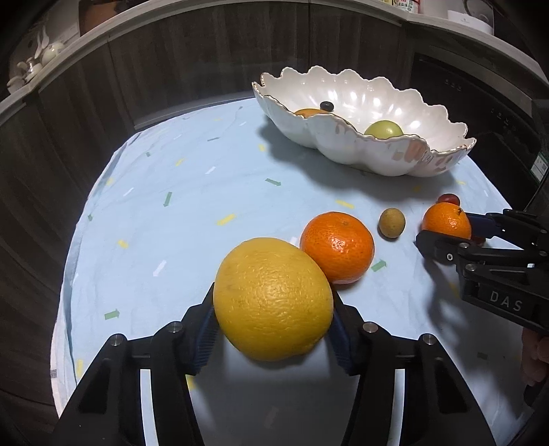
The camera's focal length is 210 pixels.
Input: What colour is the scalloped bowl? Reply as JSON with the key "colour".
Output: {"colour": "white"}
Input: what depth is the tangerine at pixel [338, 247] at
Output: 10.4cm
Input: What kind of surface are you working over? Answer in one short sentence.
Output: I am working over a table covered with a pale blue cloth that has small coloured flecks.
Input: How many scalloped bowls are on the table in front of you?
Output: One bowl
Input: Which is further into the scene, the surface at [203, 70] or the large yellow citrus at pixel [273, 298]?
Output: the surface at [203, 70]
